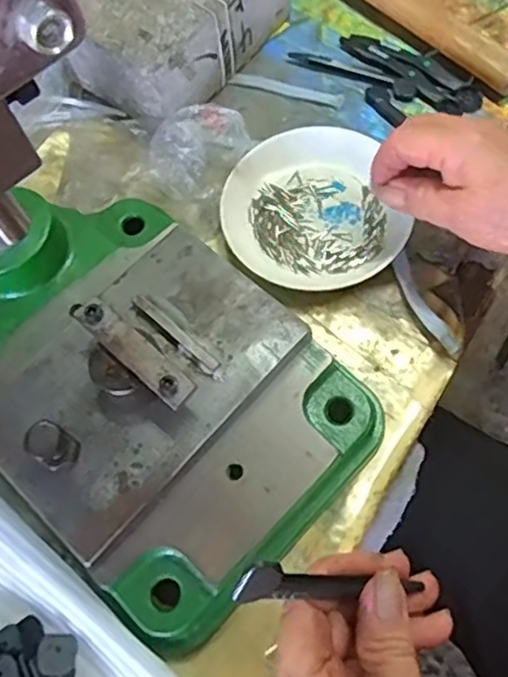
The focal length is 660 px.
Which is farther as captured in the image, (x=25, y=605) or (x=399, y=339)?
(x=399, y=339)

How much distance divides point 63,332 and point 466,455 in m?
0.268

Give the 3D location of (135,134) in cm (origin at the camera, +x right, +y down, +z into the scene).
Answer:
(-8.0, -13.8, 44.3)

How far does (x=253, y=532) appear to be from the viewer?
1.039 feet

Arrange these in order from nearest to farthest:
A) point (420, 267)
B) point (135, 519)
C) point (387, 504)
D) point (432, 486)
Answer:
point (135, 519) < point (387, 504) < point (420, 267) < point (432, 486)

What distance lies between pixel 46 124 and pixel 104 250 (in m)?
0.142

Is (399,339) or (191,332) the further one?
(399,339)

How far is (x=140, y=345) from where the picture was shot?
31.8cm

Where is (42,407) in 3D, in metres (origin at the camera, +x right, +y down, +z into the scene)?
(-0.102, 0.032, 0.336)

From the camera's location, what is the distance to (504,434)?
889 millimetres

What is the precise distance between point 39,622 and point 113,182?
260 mm

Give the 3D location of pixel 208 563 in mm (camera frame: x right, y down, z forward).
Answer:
(-20, 101, 312)

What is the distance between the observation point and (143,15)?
422 millimetres

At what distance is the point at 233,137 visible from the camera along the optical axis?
42.2cm

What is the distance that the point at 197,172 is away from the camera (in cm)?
41.4

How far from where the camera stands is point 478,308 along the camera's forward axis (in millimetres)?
415

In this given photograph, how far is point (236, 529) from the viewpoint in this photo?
0.318m

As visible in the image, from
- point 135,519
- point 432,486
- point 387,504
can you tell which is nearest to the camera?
point 135,519

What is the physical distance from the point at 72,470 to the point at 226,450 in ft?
0.237

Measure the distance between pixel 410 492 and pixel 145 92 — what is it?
0.295m

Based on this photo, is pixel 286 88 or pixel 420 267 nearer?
pixel 420 267

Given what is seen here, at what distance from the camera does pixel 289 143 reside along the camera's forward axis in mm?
429

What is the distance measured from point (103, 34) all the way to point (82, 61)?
3.9cm
